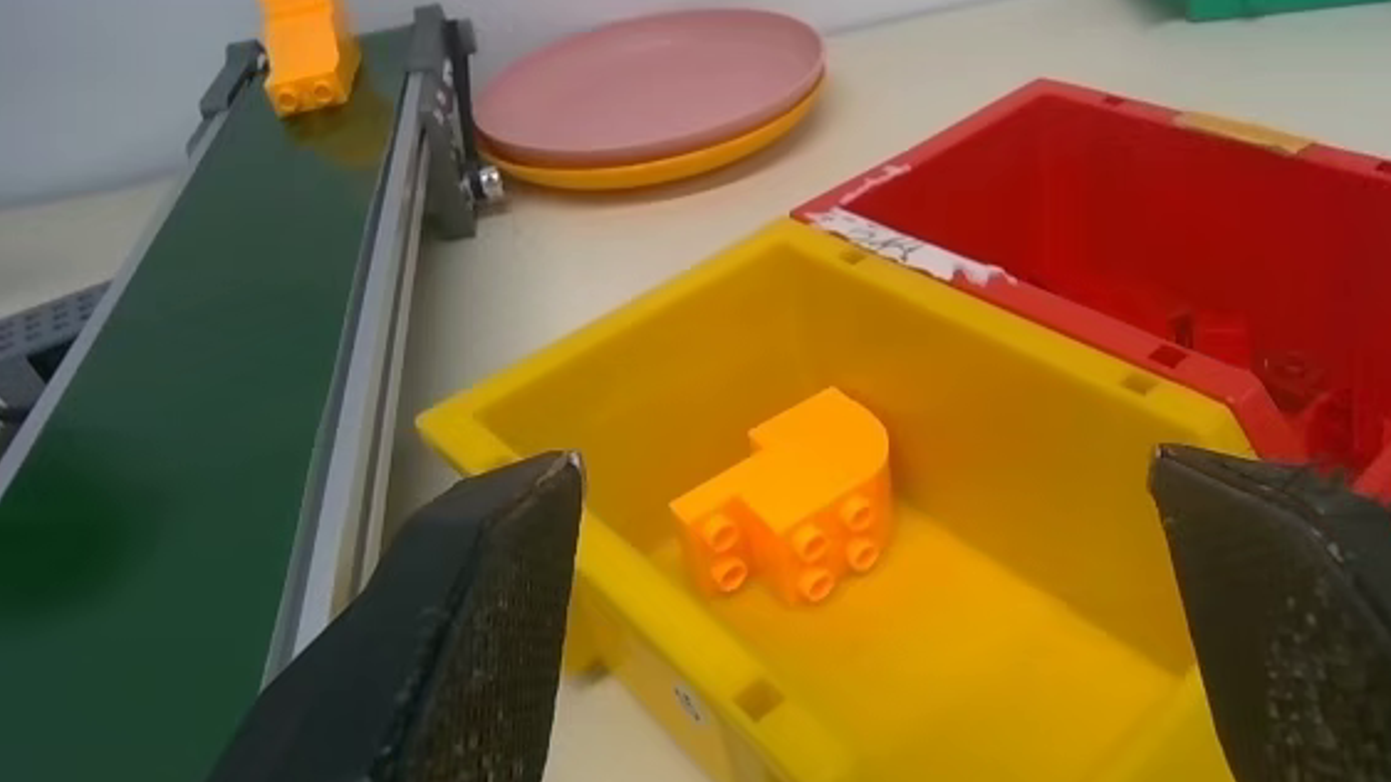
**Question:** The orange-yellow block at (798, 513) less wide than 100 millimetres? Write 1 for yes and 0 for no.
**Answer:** 1

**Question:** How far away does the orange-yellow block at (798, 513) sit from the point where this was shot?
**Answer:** approximately 10.3 inches

